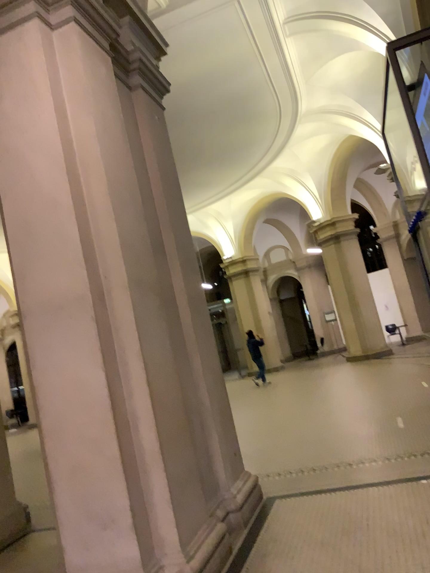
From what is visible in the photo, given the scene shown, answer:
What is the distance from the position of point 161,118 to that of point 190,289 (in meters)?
1.78

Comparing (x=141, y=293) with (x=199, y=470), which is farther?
(x=199, y=470)

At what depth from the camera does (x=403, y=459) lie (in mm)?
4688

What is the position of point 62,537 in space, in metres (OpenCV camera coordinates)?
(-0.94, 1.60, 2.97)

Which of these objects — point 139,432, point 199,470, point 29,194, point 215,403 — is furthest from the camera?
point 215,403

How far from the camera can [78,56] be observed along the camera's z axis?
338 centimetres

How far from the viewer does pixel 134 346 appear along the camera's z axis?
310 cm

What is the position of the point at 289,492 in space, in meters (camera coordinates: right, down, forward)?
(0.69, 1.95, 4.39)

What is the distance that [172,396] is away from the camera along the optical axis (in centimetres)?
336

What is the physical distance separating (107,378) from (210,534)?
125cm

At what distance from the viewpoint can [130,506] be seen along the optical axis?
2965mm

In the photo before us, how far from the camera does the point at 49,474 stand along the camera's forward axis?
10.1ft

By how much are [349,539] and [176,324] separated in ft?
6.49

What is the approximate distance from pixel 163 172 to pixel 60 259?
1.65 metres

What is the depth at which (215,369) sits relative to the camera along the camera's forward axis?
4.41 metres

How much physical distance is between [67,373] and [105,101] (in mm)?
1997

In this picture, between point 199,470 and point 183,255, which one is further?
point 183,255

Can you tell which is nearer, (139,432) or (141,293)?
(139,432)

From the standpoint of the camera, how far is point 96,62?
11.6 feet

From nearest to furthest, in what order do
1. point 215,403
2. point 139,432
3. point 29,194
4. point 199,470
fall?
1. point 139,432
2. point 29,194
3. point 199,470
4. point 215,403

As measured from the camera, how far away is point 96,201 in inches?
128

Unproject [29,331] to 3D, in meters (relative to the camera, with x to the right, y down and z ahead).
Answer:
(-1.22, 0.34, 3.16)

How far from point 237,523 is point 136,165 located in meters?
2.87
